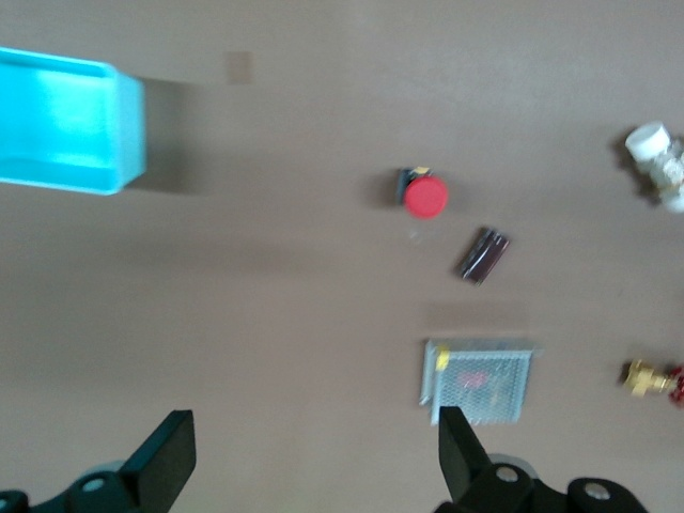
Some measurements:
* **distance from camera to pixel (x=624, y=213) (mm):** 464
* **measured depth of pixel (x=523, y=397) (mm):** 506
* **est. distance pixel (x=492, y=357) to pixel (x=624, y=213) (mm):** 221
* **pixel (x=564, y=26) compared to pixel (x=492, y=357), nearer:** pixel (x=564, y=26)
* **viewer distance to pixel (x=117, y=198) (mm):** 436
